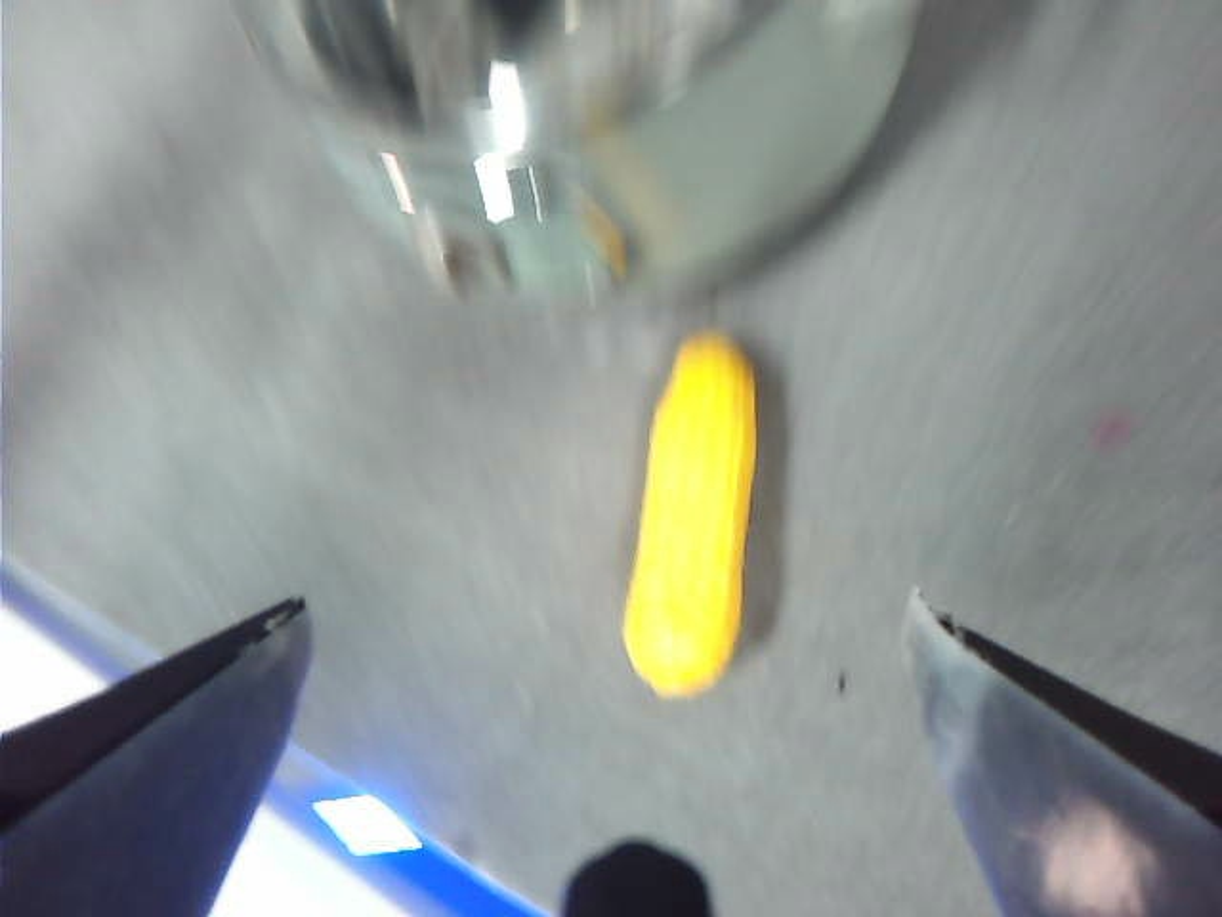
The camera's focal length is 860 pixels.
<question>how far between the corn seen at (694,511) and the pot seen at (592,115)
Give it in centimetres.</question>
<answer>13.7</answer>
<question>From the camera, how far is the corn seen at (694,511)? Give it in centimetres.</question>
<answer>31.0</answer>
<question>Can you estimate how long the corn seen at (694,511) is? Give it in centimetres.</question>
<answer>14.2</answer>
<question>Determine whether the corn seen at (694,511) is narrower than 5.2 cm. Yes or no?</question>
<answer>Yes.</answer>
